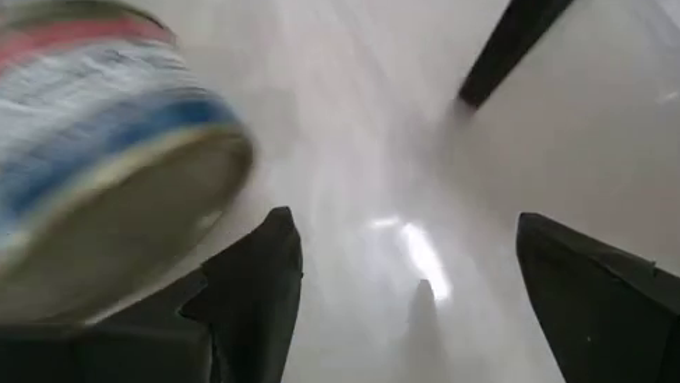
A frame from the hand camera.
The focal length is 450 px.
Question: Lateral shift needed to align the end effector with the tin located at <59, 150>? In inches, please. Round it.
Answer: left 3

